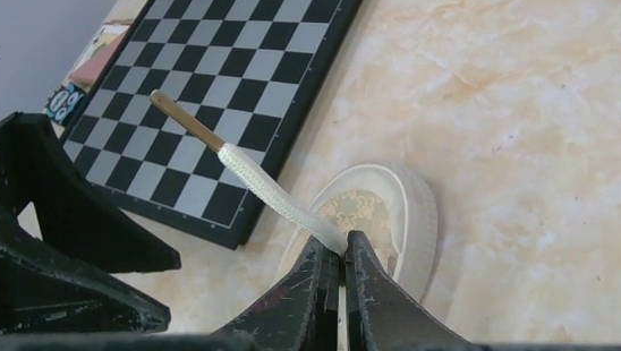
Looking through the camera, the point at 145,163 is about 498 millimetres away.
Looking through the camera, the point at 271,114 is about 447 millimetres away.
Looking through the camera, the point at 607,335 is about 267 millimetres away.
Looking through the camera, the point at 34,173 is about 283 millimetres away.
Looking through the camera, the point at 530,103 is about 354 millimetres away.
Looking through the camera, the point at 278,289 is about 98 millimetres away.
